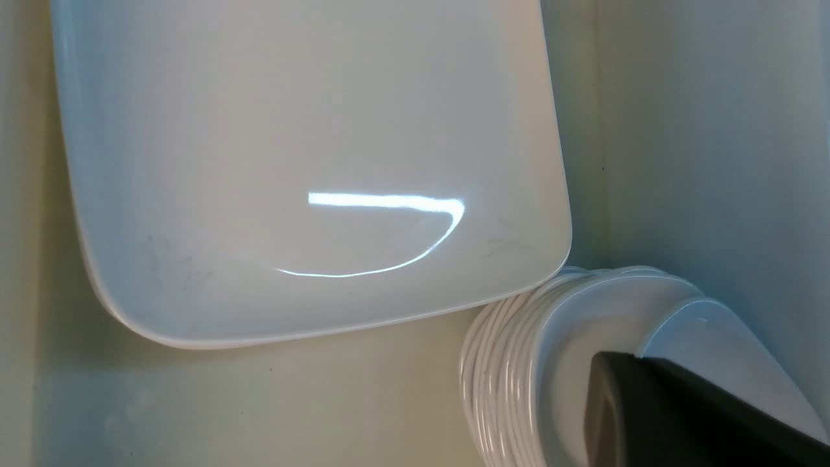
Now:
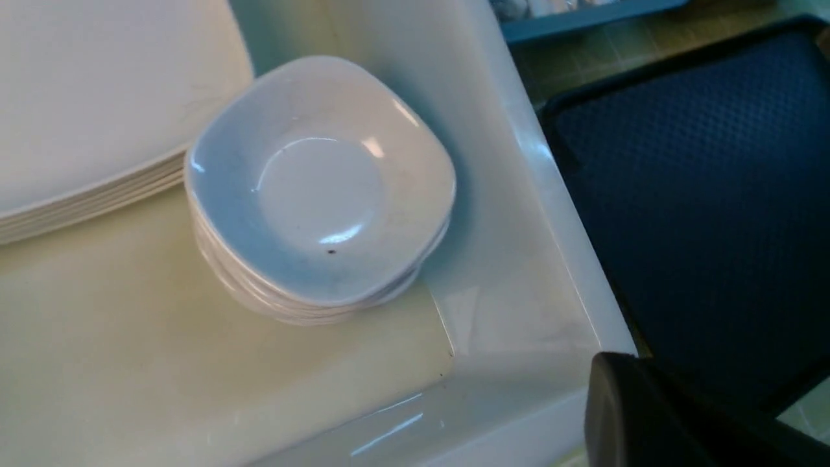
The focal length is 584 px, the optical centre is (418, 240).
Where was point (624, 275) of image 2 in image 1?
out of view
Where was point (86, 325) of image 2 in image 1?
[317, 430]
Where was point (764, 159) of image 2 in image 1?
out of view
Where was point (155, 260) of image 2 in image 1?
[396, 372]
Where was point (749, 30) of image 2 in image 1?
out of view
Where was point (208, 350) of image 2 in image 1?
out of view
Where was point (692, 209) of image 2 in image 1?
out of view
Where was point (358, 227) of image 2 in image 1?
hidden
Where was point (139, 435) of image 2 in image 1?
out of view
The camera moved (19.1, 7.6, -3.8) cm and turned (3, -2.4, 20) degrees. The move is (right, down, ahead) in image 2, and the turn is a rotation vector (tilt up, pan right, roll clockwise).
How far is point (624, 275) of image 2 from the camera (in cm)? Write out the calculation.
Match in image 1: out of view, so can't triangulate
Estimated depth ≈ 45.8 cm
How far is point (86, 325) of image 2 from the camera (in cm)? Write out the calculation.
Match in image 1: (317, 430)
Lens distortion: small
Without the rotation = (317, 430) rotated by (-3, 2.4, -20) degrees = (417, 482)
Parallax in x = 417 − 86 = 331 px
Pixels from centre = 417 − 418 = -1 px
Depth = (focal length × move right − pixels from centre × move ahead) / parallax = (584 × 19.1 − (-1) × (-3.8)) / 331 = (11154.4 − 3.8) / 331 = 11150.6 / 331 = 33.7 cm
